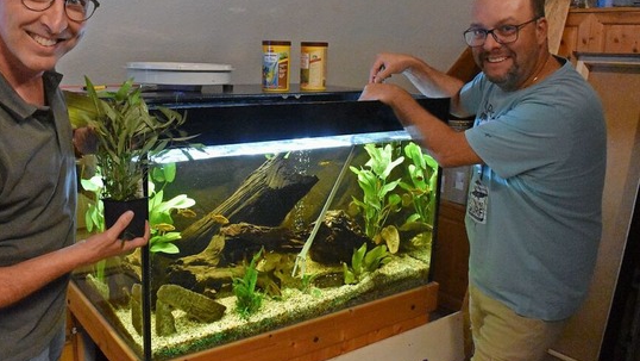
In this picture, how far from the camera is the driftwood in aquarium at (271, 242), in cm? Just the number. 217.5
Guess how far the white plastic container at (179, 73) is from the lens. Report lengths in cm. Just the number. 217.0
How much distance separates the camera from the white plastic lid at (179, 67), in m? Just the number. 2.164
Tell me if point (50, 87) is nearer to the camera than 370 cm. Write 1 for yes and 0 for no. 1
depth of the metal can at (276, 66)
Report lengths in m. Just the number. 2.281
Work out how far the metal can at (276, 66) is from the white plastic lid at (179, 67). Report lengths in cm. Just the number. 29.2
